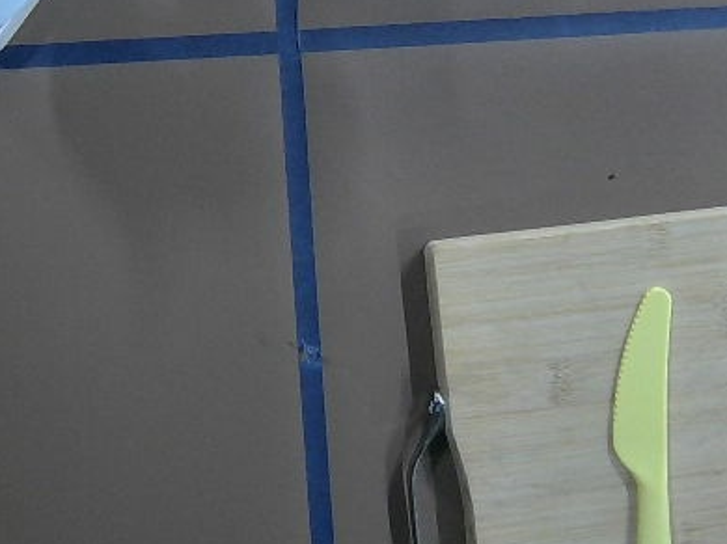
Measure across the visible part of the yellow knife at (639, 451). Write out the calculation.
Actual size ~ 2.4 cm
Opposite edges: (612, 452), (668, 450)
Size in the image = sqrt((668 - 612)**2 + (452 - 450)**2) = 56 px
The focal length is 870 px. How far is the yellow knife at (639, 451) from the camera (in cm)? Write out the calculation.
Distance = focal length * actual size / size in the image = 870 * 2.4 / 56 = 37.3 cm
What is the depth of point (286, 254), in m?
0.371
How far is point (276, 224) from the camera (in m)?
0.371
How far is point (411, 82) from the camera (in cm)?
37.4
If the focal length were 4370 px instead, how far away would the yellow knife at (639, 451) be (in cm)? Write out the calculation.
Distance = focal length * actual size / size in the image = 4370 * 2.4 / 56 = 187.3 cm
